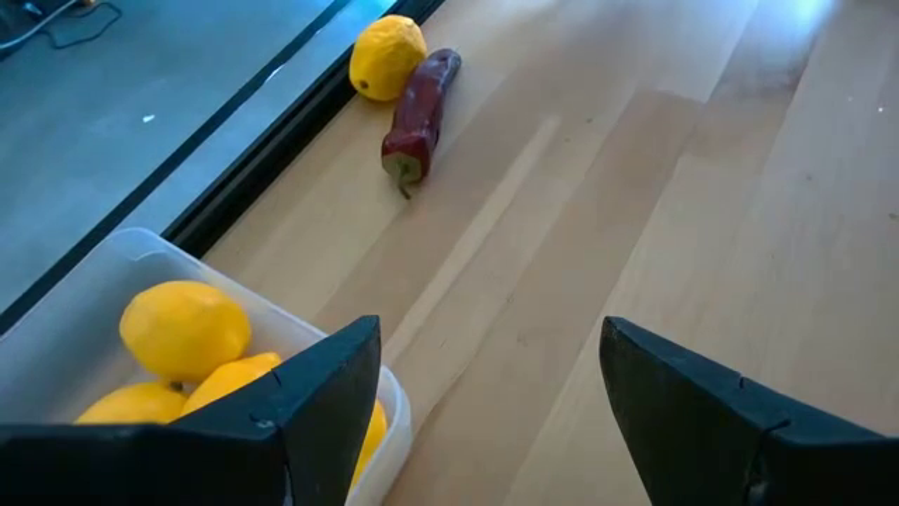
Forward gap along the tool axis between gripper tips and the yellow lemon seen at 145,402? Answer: 78 millimeters
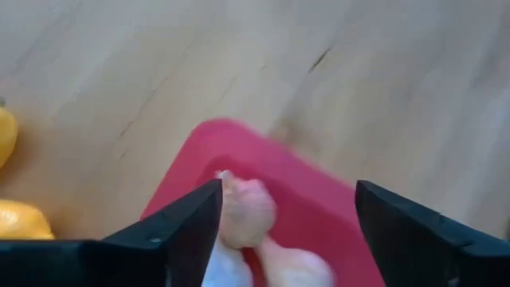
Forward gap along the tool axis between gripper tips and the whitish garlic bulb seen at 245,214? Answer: 48 millimeters
